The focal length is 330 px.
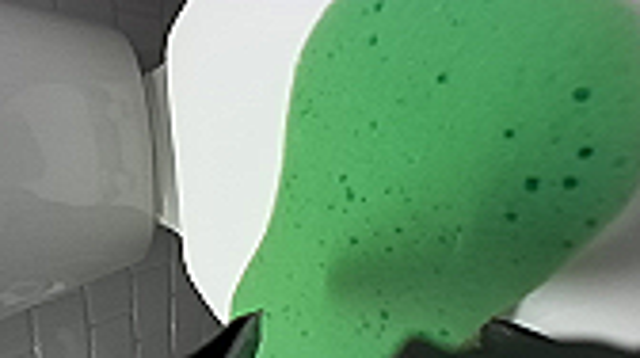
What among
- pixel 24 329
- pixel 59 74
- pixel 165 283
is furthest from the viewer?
pixel 165 283

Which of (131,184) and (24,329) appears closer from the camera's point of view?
(131,184)

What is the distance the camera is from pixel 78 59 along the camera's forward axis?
32.2cm

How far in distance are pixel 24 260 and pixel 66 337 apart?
381mm

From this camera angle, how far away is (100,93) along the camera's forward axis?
1.106 ft

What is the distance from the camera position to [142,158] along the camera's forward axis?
0.366 m

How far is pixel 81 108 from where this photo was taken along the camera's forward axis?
0.328 meters

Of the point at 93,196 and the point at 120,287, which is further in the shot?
the point at 120,287

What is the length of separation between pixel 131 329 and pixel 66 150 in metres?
0.518

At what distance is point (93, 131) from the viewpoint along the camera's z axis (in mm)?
336

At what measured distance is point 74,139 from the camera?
12.88 inches

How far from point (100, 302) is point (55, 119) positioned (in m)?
0.458

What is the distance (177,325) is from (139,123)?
590 millimetres

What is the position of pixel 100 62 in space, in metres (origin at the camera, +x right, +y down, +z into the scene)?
(-0.212, -0.121, 0.334)

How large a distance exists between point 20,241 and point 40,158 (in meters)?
0.085

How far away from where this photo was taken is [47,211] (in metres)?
0.325

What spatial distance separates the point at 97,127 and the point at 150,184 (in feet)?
0.258

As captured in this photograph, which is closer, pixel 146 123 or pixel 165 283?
pixel 146 123

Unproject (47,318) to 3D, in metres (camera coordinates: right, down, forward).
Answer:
(-0.456, 0.236, 0.572)

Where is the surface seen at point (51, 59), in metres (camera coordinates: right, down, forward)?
(-0.243, -0.115, 0.309)

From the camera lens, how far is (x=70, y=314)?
1.958 feet

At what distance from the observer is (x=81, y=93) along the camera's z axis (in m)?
0.327

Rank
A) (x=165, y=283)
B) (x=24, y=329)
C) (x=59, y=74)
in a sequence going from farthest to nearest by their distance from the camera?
(x=165, y=283) → (x=24, y=329) → (x=59, y=74)
